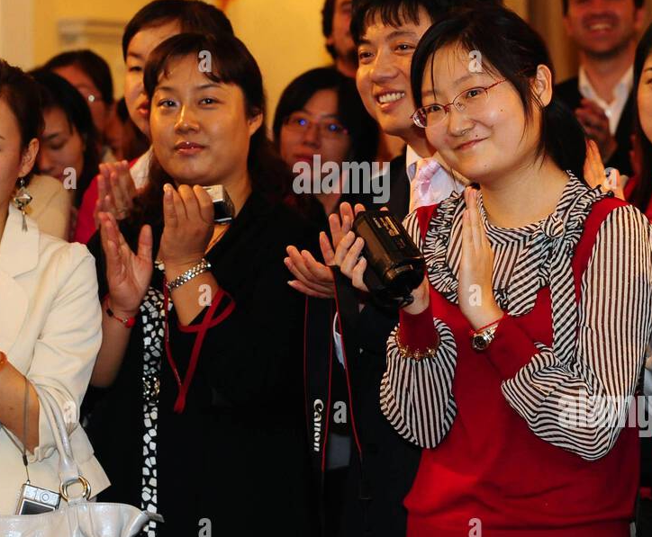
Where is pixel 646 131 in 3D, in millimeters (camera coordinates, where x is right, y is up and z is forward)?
(697, 298, 3217)

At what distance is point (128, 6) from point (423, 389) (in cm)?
339

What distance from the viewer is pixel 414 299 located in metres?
2.31

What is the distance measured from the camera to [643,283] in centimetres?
224

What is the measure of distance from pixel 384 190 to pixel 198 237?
51 cm

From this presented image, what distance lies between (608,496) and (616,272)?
0.36 metres

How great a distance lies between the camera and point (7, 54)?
187 inches

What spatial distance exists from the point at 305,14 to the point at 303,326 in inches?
195

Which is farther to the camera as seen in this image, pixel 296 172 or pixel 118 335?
pixel 296 172

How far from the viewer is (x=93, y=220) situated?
11.0 ft

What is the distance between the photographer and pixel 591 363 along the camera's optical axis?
87.0 inches

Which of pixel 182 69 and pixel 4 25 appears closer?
pixel 182 69

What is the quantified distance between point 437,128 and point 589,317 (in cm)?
40

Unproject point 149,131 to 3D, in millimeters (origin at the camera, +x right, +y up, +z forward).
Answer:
(-375, 292, 3160)

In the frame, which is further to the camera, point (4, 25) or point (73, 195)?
point (4, 25)

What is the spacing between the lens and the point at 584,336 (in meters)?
2.23

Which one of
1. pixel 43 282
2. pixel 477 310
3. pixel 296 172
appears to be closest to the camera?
pixel 477 310

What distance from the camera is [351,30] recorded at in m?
3.06

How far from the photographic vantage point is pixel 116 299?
2791mm

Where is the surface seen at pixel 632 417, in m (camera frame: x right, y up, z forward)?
(0.48, -0.24, 2.35)

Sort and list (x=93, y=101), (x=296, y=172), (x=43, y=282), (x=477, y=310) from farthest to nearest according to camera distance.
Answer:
(x=93, y=101), (x=296, y=172), (x=43, y=282), (x=477, y=310)

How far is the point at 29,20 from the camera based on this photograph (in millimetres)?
4799

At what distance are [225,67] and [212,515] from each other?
88 centimetres
